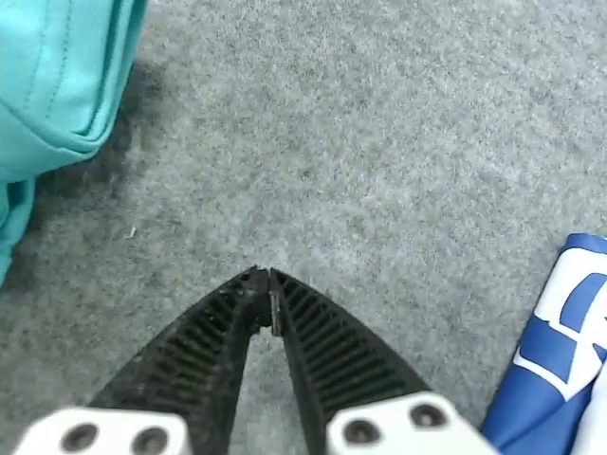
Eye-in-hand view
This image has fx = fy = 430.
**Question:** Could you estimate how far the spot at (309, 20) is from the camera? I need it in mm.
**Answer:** Somewhere near 193mm.

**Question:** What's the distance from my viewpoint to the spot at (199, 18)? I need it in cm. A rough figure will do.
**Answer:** Maybe 18cm.

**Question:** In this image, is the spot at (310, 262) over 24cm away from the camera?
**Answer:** no

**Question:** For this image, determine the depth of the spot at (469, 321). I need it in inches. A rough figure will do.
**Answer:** Its depth is about 7in.

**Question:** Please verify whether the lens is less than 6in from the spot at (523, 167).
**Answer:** no

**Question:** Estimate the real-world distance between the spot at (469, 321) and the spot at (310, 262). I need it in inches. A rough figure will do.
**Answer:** Roughly 3in.

